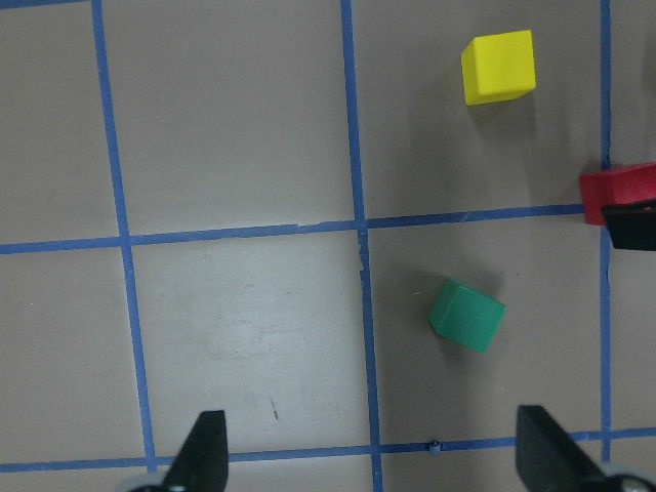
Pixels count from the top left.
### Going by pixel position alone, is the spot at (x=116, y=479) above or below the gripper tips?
below

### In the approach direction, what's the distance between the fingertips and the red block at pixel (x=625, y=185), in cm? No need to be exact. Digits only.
27

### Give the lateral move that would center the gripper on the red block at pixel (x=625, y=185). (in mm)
right 244

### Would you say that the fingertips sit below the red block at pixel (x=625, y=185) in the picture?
yes

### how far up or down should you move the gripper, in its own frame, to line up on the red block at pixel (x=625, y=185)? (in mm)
up 83

